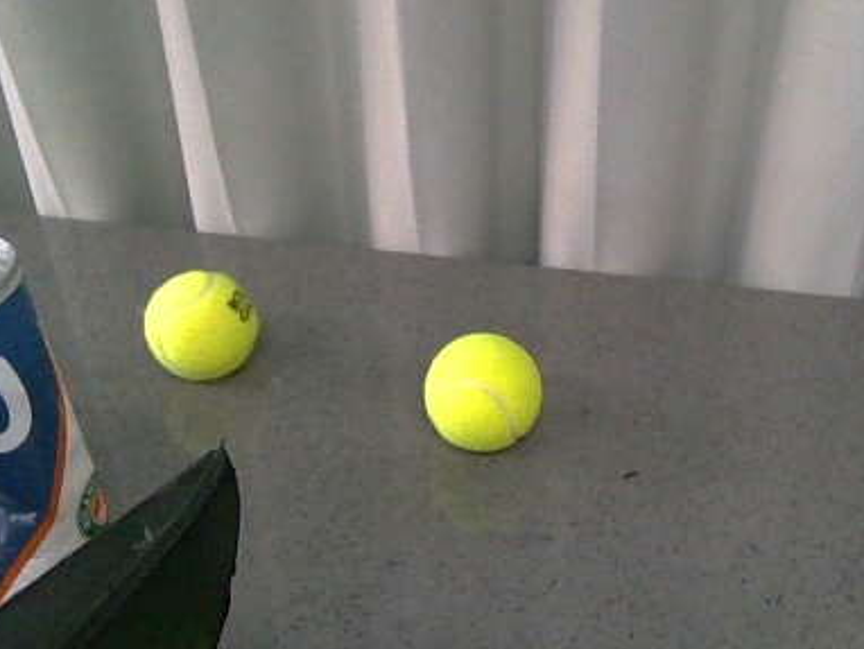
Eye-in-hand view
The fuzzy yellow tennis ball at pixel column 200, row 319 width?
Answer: 7.1 cm, roughly.
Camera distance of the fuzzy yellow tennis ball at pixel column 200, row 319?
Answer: 55.5 cm from the camera.
